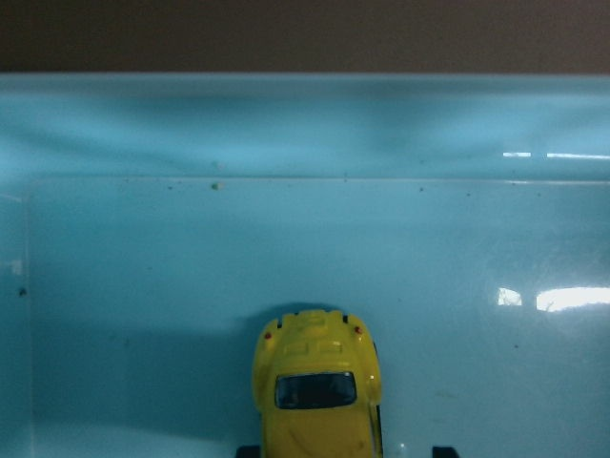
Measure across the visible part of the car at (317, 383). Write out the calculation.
Actual size ≈ 4.5 cm
Endpoints: (253, 383), (380, 383)
Size in the image = 380 - 253 = 127 px
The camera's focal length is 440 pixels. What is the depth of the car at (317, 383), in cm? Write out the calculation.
Depth = focal length × actual size / size in the image = 440 × 4.5 / 127 = 15.6 cm
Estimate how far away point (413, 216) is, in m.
0.176
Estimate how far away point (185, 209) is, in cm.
17.8
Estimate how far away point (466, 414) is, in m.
0.178
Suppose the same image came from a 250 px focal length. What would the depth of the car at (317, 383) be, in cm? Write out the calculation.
Depth = focal length × actual size / size in the image = 250 × 4.5 / 127 = 8.9 cm
